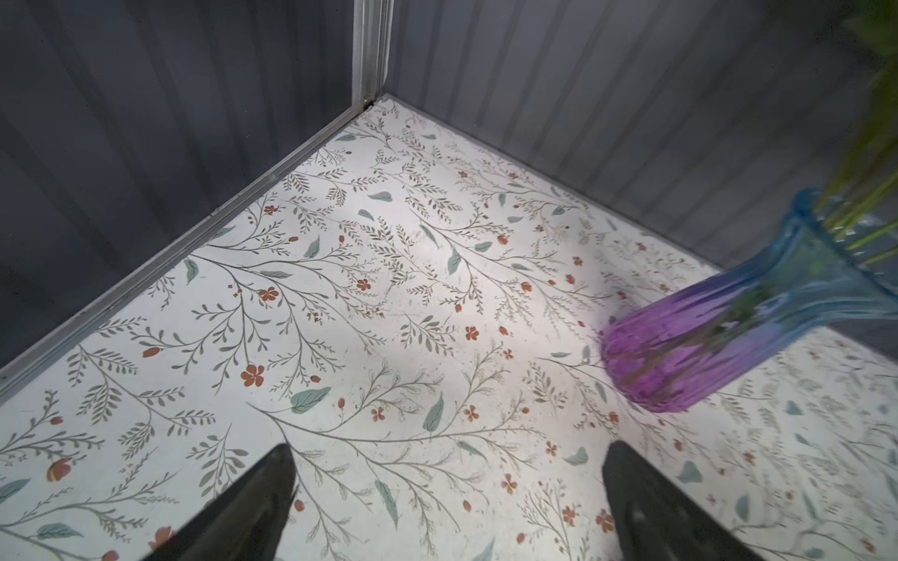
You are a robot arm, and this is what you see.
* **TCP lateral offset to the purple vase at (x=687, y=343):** 9 inches right
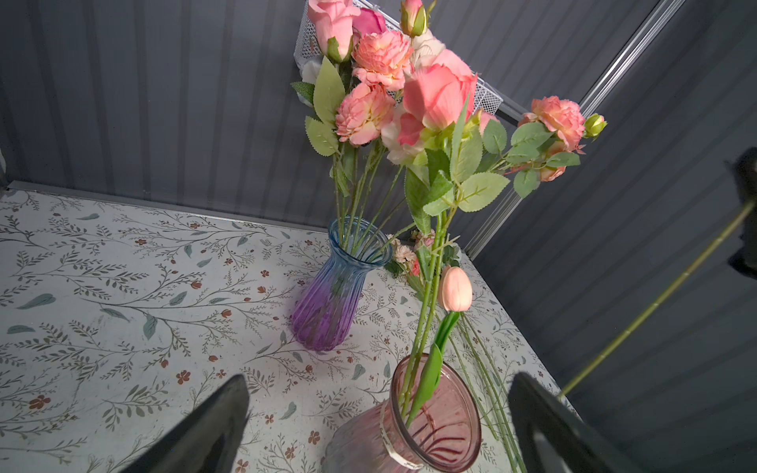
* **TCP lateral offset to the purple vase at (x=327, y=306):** 3 inches left
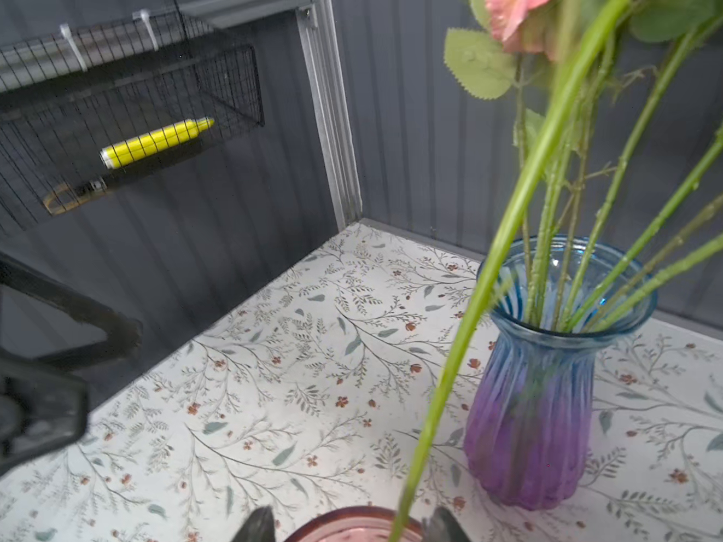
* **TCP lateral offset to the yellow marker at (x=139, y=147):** 8 inches left
